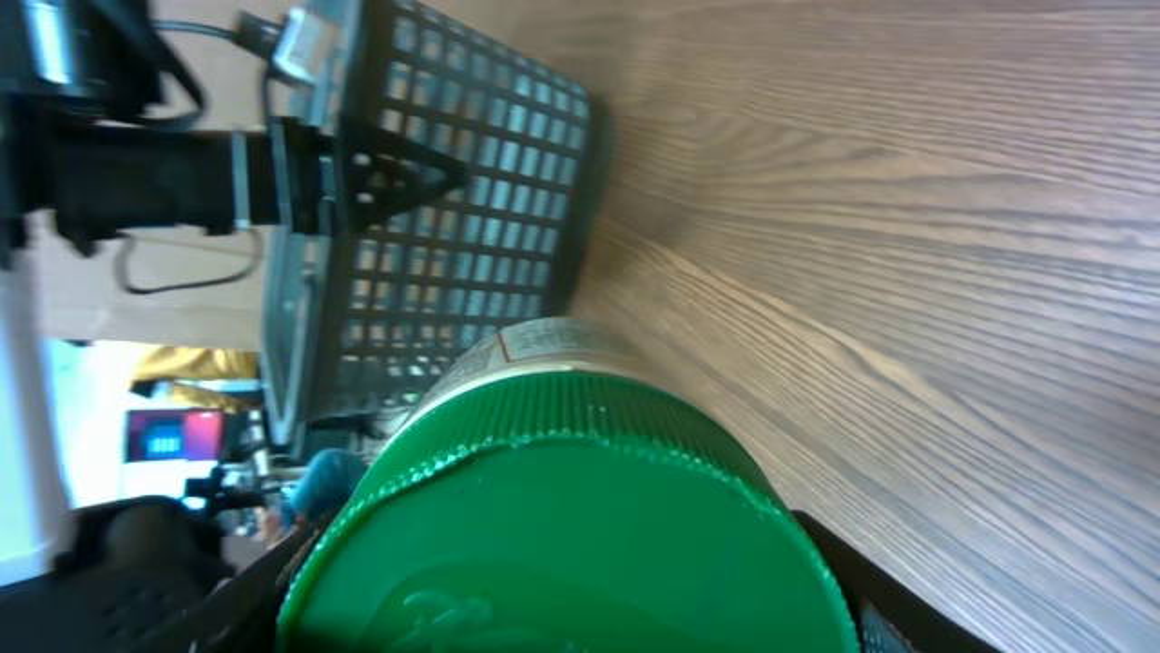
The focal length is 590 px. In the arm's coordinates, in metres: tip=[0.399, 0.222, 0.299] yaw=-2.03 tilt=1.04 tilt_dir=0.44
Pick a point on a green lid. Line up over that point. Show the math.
Green lid: pixel (566, 523)
Going straight down, the gripper lands at: (1093, 455)
Error right in the image ≈ 0.026 m (measured parallel to the ground, though from here the point appears left of the landing spot)
Error up in the image ≈ 0.009 m (measured parallel to the ground, though from here the point appears below the landing spot)
Image right, in the arm's axes = (cos(yaw), sin(yaw)) = (cos(-2.03), sin(-2.03)) = (-0.443, -0.896)
Image up, in the arm's axes = (-sin(yaw), cos(yaw)) = (0.896, -0.443)
Move = error right × image right + error up × image up = 0.026 × (-0.443, -0.896) + 0.009 × (0.896, -0.443) = (-0.003, -0.027) m
New position = tip + move = (0.399, 0.222) + (-0.003, -0.027) = (0.396, 0.195) m
Length of the move = √((-0.003)² + (-0.027)²) = 0.027 m
Lined up before moving (within 0.02 m)? 0.027 ≥ 0.02, so no
